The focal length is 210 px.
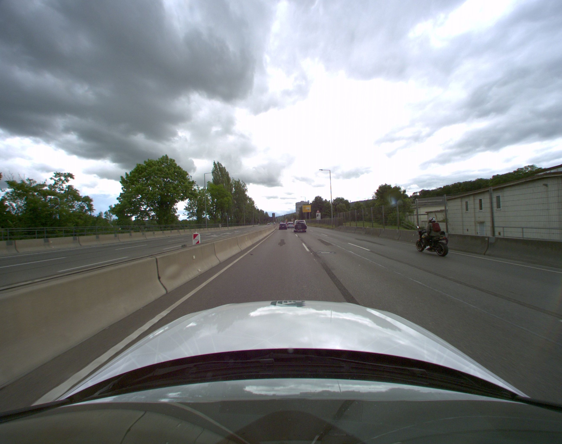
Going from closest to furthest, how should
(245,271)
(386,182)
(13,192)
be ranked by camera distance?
1. (245,271)
2. (13,192)
3. (386,182)

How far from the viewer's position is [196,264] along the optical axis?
21.1ft

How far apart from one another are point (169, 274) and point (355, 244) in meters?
11.8

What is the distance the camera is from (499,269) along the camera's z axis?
6.44 m

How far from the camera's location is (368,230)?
73.9 feet

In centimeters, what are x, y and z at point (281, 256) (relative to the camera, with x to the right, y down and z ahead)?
(-16, 159, 948)

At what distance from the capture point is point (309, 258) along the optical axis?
8.86 m

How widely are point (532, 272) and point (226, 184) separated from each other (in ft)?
208

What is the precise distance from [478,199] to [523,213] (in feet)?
28.0

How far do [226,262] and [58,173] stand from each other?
21296 mm

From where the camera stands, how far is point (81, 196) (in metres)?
20.1

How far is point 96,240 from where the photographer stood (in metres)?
17.0

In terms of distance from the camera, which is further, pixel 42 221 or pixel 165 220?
pixel 165 220

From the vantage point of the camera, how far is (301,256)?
9.28 metres

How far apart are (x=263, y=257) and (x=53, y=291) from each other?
6895 mm

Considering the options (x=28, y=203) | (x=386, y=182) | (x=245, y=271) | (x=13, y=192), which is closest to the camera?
(x=245, y=271)

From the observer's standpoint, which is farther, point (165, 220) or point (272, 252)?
point (165, 220)

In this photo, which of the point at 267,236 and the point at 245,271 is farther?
the point at 267,236

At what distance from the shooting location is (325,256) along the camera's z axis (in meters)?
9.24

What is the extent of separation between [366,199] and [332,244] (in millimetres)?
60608

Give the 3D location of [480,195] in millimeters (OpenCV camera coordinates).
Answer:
(24481, -3124, 26274)

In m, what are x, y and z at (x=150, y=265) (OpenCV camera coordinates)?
(-2.80, 0.92, 4.38)

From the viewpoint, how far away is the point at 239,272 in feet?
21.7
